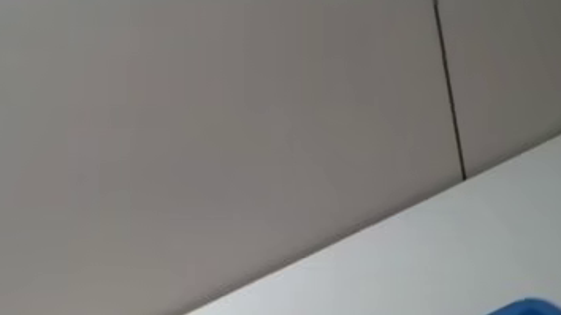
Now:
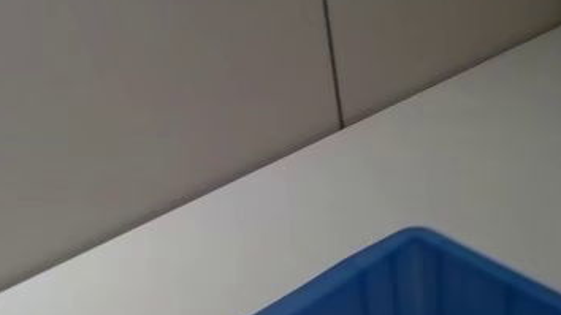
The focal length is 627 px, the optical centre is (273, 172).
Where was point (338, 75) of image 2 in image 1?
[459, 127]
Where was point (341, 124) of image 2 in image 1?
[463, 174]
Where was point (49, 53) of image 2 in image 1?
[177, 119]
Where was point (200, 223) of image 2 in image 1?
[318, 279]
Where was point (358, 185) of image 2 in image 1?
[479, 243]
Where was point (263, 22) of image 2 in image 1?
[380, 79]
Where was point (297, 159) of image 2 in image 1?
[416, 213]
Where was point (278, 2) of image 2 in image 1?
[394, 59]
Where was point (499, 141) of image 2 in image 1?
out of view
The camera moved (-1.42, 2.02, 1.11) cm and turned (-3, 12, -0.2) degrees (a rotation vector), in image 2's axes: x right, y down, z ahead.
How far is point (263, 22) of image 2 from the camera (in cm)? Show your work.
Same point in image 1: (380, 79)
Lens distortion: small
Corrected for the turn = (380, 79) rotated by (3, -12, 0.2) degrees = (248, 47)
Parallax in y = 47 - 22 = 25 px
Pixels from centre = 47 - 172 = -125 px
Depth = (focal length × move down - pixels from centre × move ahead) / parallax = (627 × 2.02 - (-125) × 1.11) / 25 = (1266.54 - (-138.75)) / 25 = 1405.29 / 25 = 56.2 cm
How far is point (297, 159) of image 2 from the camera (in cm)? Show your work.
Same point in image 1: (416, 213)
Lens distortion: small
Corrected for the turn = (416, 213) rotated by (3, -12, 0.2) degrees = (282, 180)
Parallax in y = 180 - 159 = 21 px
Pixels from centre = 180 - 172 = 8 px
Depth = (focal length × move down - pixels from centre × move ahead) / parallax = (627 × 2.02 - 8 × 1.11) / 21 = (1266.54 - 8.88) / 21 = 1257.66 / 21 = 59.9 cm
